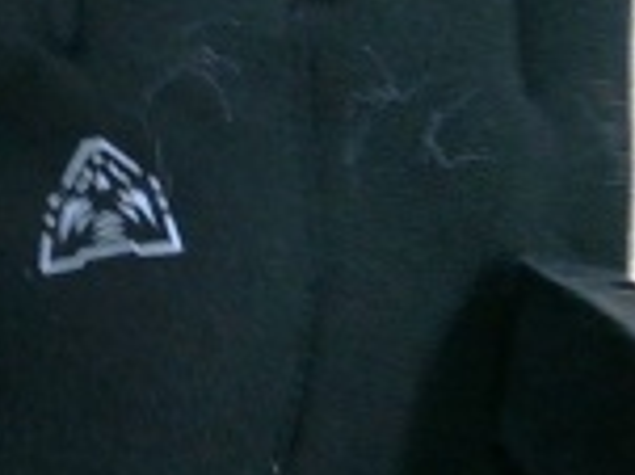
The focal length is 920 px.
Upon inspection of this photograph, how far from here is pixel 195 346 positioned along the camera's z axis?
0.291 feet

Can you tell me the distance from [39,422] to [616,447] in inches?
2.02

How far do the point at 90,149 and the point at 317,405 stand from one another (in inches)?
1.34

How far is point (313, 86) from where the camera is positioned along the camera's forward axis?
99 mm

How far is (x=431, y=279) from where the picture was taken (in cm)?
9.8

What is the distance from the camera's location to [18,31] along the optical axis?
0.092 metres

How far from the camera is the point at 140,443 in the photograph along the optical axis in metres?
0.085

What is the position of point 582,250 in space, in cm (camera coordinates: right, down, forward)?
(2.7, 0.1, 10.6)

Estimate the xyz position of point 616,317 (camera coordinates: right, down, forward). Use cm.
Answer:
(2.5, 0.7, 8.6)

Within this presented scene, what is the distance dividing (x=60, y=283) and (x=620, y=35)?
0.230ft

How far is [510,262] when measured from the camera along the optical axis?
10.1cm

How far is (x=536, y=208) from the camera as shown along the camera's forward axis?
4.08 inches

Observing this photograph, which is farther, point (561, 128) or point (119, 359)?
point (561, 128)

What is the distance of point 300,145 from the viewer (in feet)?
0.318

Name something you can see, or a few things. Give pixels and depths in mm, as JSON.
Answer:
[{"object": "small white triangular logo", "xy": [111, 208], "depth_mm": 90}, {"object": "glove", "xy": [216, 174], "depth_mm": 93}]
